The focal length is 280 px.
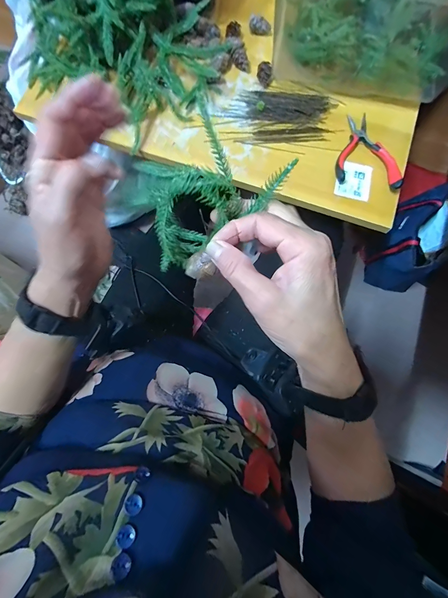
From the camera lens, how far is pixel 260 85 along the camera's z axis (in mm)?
449

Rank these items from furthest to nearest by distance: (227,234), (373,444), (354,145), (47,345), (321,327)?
1. (354,145)
2. (47,345)
3. (373,444)
4. (227,234)
5. (321,327)

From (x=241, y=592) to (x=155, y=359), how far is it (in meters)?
0.223

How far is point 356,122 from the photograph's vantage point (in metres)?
0.443

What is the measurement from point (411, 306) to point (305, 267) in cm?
89.6

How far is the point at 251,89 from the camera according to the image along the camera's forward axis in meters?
0.455

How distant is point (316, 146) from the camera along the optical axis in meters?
0.435

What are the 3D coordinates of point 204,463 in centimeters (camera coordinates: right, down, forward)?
(-1.7, 14.7, 25.3)

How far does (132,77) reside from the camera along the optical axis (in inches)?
16.84

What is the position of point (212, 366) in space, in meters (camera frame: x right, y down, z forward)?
(-0.015, 0.089, 0.371)

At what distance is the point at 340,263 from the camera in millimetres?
983

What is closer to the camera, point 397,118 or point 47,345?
point 47,345

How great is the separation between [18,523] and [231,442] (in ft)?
0.563

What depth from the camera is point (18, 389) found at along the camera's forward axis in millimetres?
260

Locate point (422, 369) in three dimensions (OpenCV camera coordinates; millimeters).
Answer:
(598, 212, 851)

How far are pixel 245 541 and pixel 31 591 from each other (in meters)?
0.153

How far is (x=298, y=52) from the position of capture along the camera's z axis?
1.506ft

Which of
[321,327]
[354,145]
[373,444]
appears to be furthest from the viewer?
[354,145]

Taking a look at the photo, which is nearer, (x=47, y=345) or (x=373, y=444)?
(x=373, y=444)

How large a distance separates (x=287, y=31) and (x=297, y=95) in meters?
0.116

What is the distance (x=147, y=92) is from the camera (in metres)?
0.417

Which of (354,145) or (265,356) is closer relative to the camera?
(265,356)

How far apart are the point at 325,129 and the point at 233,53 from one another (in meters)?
0.190
